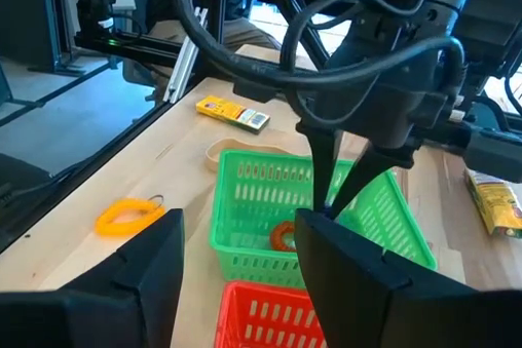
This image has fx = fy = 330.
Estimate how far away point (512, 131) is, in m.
0.437
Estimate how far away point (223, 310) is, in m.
0.186
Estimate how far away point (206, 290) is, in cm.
25.8
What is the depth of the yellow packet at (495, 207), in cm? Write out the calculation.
True span ~ 3.7 cm
Edge pixels: (482, 216), (515, 195)
Span in the image = sqrt((515 - 482)**2 + (216 - 195)**2) = 39 px
Depth = focal length * true span / span in the image = 330 * 3.7 / 39 = 31.3 cm
